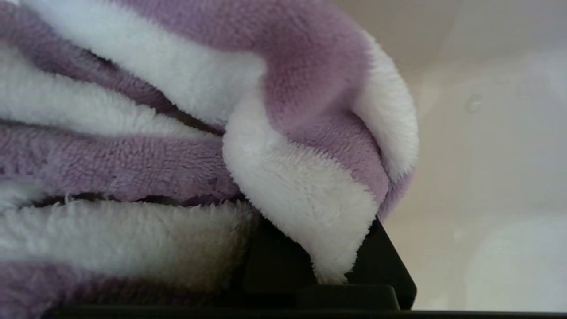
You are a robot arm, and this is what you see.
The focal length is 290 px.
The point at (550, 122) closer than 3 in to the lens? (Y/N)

N

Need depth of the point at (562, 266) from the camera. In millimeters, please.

171 mm

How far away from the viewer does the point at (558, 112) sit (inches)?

6.2 in

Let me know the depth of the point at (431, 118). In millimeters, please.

169 mm

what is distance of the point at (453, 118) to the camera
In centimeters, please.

16.9 cm

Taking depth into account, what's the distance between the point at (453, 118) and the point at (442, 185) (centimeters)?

4.1 cm

